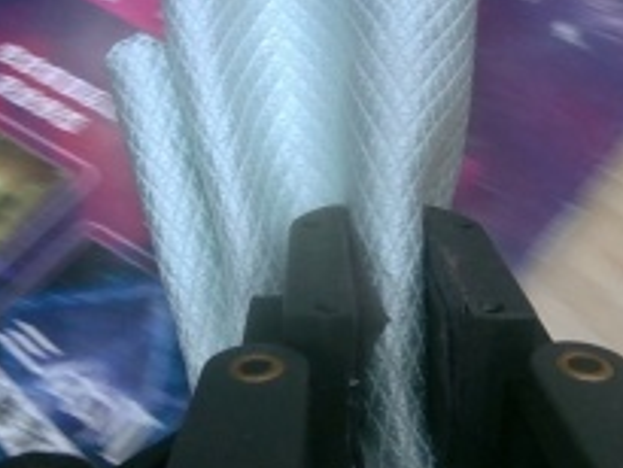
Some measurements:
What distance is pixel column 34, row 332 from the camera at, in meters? Looks like 0.116 meters.
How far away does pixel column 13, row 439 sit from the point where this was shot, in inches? The depth is 4.3 inches.
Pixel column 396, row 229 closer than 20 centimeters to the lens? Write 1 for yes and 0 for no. 1
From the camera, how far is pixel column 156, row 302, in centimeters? Estimated at 11.1 centimeters.
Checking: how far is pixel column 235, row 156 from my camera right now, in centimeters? I'd estimate 9.6 centimeters.
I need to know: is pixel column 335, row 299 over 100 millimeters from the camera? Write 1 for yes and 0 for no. 0
